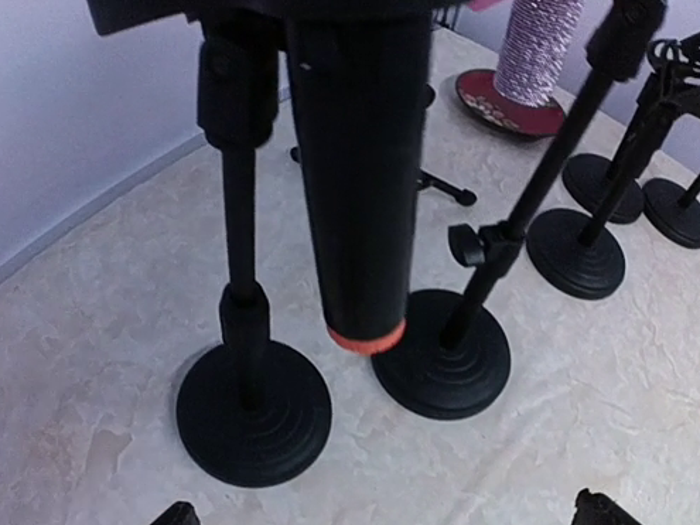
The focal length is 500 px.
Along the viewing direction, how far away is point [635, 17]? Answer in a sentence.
I'd estimate 15.7 cm.
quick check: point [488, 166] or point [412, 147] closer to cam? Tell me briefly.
Point [412, 147], it seems.
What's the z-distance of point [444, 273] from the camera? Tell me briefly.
Roughly 44.2 cm.
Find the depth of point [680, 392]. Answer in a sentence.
Point [680, 392] sits about 38.9 cm away.
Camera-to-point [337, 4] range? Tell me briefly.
Depth: 8.6 cm.
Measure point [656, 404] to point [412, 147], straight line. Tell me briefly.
Close to 39.5 cm.
